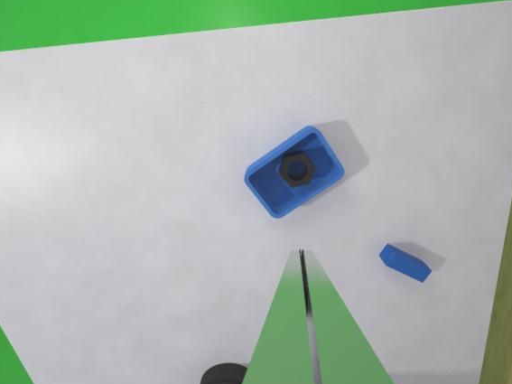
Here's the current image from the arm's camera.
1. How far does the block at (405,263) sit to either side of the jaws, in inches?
Estimate: 6.2in to the right.
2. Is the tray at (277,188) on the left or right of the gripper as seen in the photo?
My answer: left.
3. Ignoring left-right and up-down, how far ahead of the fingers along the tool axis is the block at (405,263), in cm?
About 17.6cm along the axis.
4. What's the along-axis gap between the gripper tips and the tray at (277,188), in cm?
19.2cm more.
